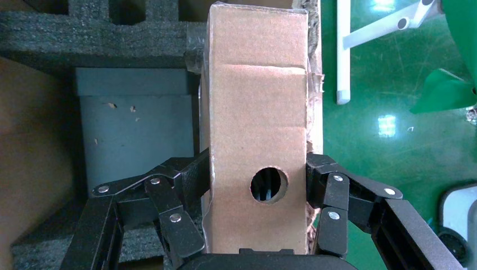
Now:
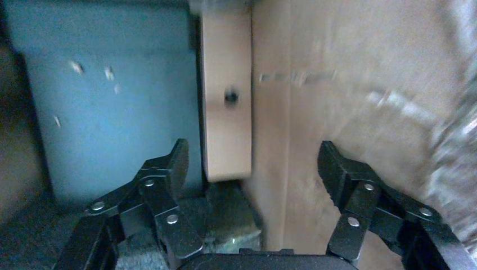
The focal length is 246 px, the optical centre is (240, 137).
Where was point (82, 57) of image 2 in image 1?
[116, 99]
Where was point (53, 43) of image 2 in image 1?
[100, 90]
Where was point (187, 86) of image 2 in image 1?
[184, 117]
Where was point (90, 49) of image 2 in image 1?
[122, 93]
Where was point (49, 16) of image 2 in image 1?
[100, 74]
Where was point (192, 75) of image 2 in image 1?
[188, 110]
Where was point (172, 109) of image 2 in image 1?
[174, 133]
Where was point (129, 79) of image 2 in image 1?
[145, 113]
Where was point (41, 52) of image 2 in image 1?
[91, 95]
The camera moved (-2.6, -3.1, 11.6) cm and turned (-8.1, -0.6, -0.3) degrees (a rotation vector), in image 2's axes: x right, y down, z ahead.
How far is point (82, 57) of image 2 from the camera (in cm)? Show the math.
Match in image 1: (116, 99)
Lens distortion: small
With the camera's turn undone = (116, 99) rotated by (8.1, 0.6, 0.3) degrees = (116, 62)
Shift in x = 116 - 82 = 34 px
Pixels from centre = 116 - 240 = -124 px
Depth = (focal length * move right - pixels from centre * move ahead) / shift = (246 * (-2.6) - (-124) * 11.6) / 34 = (-639.6 - (-1438.4)) / 34 = 798.8 / 34 = 23.5 cm
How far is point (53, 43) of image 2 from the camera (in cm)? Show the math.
Match in image 1: (100, 90)
Lens distortion: small
With the camera's turn undone = (100, 90) rotated by (8.1, 0.6, 0.3) degrees = (98, 52)
Shift in x = 98 - 53 = 45 px
Pixels from centre = 98 - 240 = -142 px
Depth = (focal length * move right - pixels from centre * move ahead) / shift = (246 * (-2.6) - (-142) * 11.6) / 45 = (-639.6 - (-1647.2)) / 45 = 1007.6 / 45 = 22.4 cm
